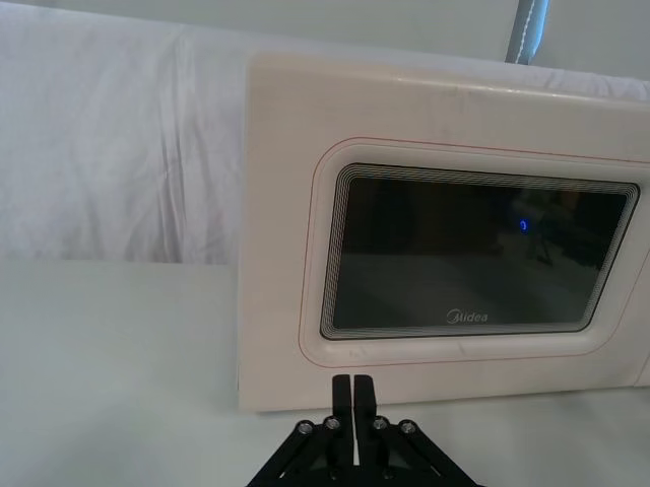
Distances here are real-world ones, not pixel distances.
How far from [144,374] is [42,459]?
92 mm

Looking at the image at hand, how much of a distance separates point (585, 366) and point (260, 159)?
32.2 cm

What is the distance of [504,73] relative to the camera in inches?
22.99

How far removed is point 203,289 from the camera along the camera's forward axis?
492 millimetres

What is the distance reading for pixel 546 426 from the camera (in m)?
0.322

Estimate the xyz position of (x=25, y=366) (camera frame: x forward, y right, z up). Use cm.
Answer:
(34.6, -26.2, -10.6)

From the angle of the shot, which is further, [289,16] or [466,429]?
[289,16]

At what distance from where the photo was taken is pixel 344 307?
0.277 metres

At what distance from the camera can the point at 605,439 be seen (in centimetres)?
31.6

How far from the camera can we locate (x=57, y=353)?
36.4cm

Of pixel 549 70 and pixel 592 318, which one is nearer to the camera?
pixel 592 318

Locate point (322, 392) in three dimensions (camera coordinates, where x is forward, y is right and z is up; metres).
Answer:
(0.295, -0.004, -0.109)

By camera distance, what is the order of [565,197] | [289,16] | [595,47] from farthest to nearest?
1. [595,47]
2. [289,16]
3. [565,197]

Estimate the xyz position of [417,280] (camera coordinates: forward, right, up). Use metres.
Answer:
(0.282, 0.063, -0.025)

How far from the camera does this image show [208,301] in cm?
46.8

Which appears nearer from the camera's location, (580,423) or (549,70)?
(580,423)

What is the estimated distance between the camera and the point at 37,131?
1.739 ft

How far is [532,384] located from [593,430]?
56 mm

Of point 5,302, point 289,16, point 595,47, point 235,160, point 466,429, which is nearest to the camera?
point 466,429

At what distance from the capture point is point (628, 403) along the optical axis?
35.5 centimetres

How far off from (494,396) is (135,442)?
28.0 cm

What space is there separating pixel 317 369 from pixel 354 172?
0.143m

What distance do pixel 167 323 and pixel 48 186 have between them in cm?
30.5
